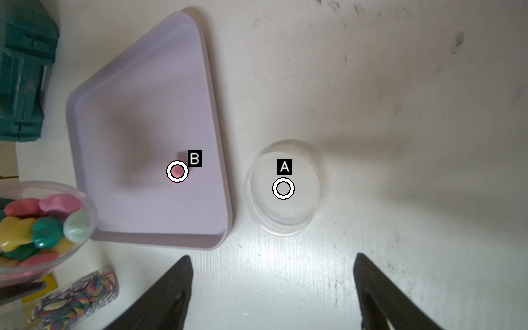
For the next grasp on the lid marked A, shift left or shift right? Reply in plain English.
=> For alignment with the lid marked A, the direction of travel is right.
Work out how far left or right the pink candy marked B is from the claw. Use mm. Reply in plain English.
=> For the fingers to line up with the pink candy marked B, the hand should shift 97 millimetres to the left.
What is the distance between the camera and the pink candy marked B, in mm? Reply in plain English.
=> The pink candy marked B sits 194 millimetres from the camera.
